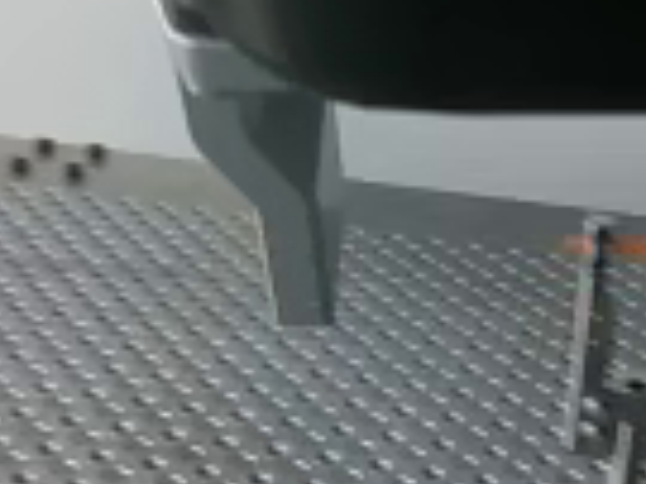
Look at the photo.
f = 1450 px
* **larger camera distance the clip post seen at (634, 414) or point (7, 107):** point (7, 107)
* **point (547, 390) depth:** 59.3 cm
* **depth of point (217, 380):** 59.5 cm
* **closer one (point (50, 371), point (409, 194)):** point (50, 371)
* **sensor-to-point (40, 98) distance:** 132.2 cm
